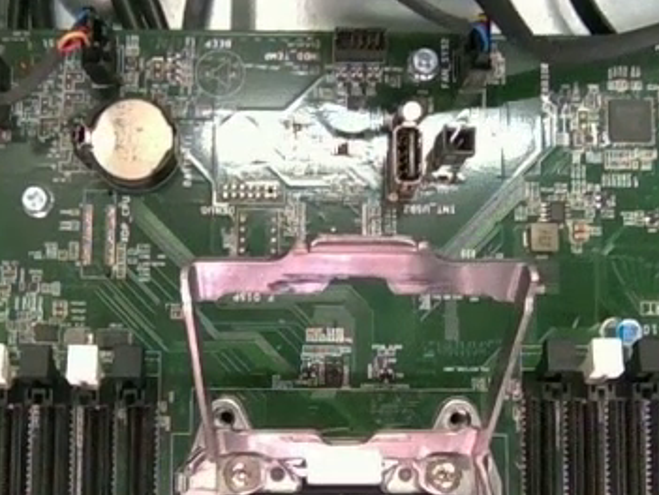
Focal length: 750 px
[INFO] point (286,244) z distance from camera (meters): 0.18
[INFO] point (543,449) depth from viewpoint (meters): 0.17
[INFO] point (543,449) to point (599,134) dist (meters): 0.08
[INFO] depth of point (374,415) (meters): 0.18
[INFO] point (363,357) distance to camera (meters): 0.18
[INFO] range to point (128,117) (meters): 0.18
